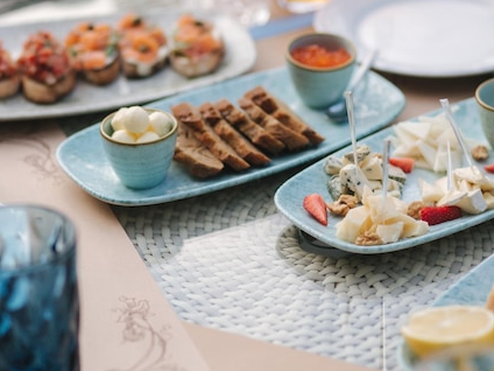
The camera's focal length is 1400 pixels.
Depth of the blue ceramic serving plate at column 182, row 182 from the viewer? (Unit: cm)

approx. 112.4 cm

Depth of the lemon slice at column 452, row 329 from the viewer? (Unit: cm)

approx. 89.5 cm

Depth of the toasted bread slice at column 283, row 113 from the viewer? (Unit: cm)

approx. 116.9 cm

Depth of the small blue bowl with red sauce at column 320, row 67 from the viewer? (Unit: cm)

approx. 122.6 cm

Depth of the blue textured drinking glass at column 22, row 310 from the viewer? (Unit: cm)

approx. 84.9 cm

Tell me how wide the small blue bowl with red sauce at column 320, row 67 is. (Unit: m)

approx. 0.065 m

